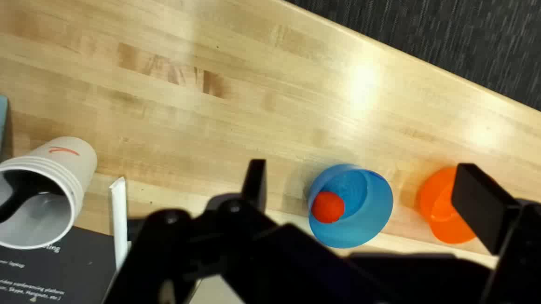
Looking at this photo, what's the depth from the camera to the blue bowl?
50 cm

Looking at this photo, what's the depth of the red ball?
45 cm

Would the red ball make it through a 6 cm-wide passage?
yes

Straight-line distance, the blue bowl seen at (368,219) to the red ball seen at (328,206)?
8 cm

